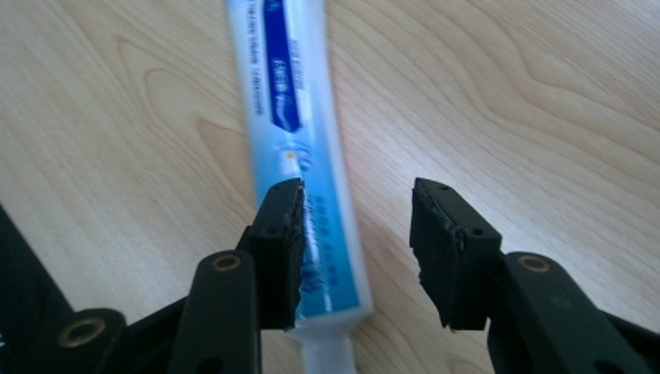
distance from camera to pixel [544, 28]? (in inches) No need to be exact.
approx. 6 inches
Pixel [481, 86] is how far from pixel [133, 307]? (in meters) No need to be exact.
approx. 0.19 meters
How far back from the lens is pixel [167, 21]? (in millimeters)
approx. 184 millimeters
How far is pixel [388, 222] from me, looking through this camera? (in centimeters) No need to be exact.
approx. 15 centimeters
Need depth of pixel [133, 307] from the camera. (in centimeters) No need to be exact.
approx. 15 centimeters
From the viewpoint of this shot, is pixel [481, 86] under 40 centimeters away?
yes
